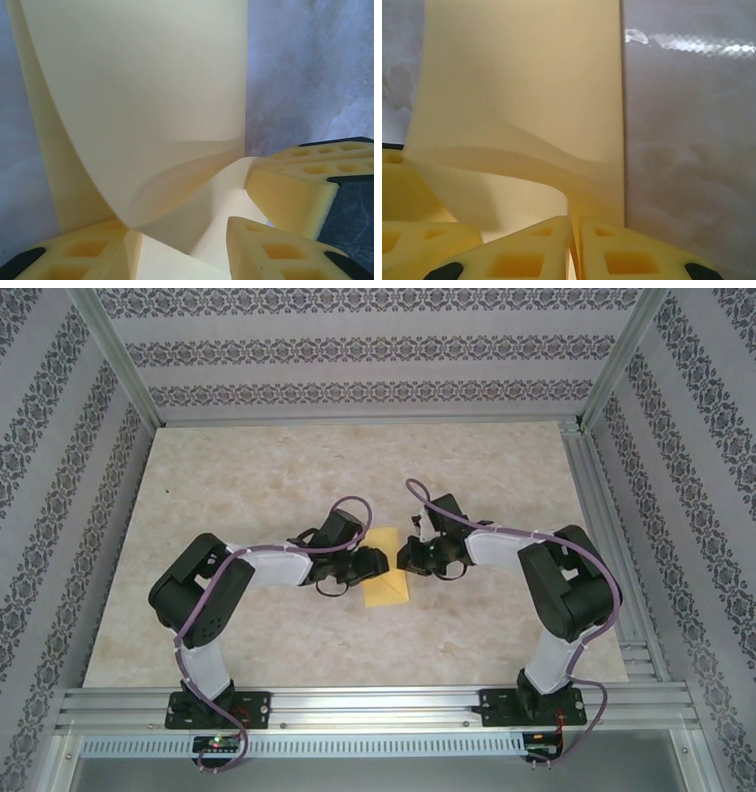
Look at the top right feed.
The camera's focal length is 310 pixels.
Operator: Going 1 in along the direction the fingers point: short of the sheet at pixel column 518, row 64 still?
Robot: Yep
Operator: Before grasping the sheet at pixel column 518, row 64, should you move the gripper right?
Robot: Nope
